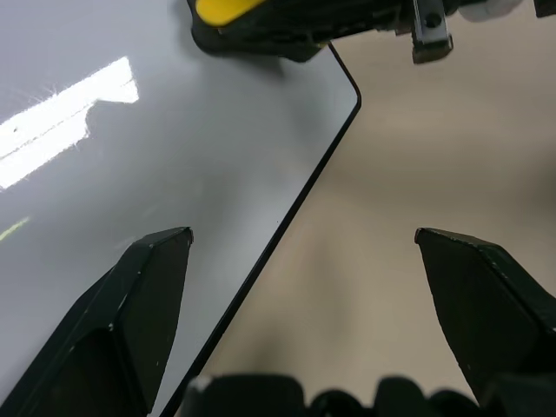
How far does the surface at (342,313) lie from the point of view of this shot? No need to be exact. Its depth is about 16 centimeters.
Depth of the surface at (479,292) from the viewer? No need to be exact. About 7 centimeters from the camera.
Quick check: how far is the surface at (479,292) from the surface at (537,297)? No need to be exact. ~1 centimeter
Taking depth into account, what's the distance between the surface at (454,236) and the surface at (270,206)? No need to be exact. I get 11 centimeters.
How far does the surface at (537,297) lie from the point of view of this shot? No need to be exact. Roughly 6 centimeters.
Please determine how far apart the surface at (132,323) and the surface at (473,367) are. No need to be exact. My estimate is 7 centimeters.
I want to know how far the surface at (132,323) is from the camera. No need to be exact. 6 centimeters, roughly.
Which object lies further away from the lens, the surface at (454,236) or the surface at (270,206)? Farther: the surface at (270,206)
